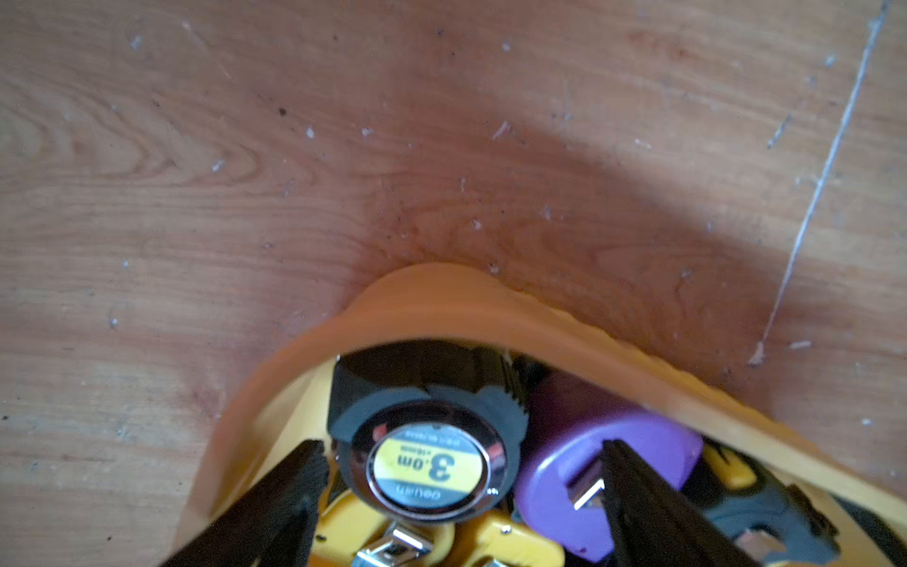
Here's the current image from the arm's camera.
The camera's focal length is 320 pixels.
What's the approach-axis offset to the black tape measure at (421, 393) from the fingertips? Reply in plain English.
Projected onto the approach axis, the distance from the fingertips to the black tape measure at (421, 393) comes to 5 mm.
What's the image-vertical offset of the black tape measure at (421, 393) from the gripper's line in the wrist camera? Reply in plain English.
Viewed through the wrist-mounted camera, the black tape measure at (421, 393) is displaced vertically from the gripper's boresight by 19 mm up.
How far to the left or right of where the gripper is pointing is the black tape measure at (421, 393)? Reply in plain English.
I need to move sideways to line up with the black tape measure at (421, 393), and the move is 10 mm left.
